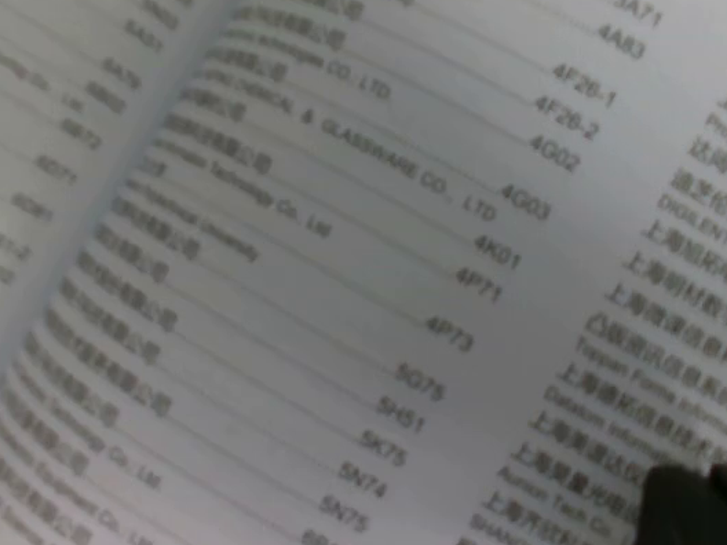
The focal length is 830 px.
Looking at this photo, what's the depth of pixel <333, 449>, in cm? Roughly 12.0cm.
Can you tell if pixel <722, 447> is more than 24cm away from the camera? Nope.
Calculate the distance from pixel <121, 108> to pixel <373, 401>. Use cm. Roughly 6.7cm.
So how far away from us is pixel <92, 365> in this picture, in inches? Roughly 5.0in.
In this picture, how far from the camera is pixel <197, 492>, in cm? Roughly 12.1cm.
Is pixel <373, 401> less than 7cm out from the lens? Nope.
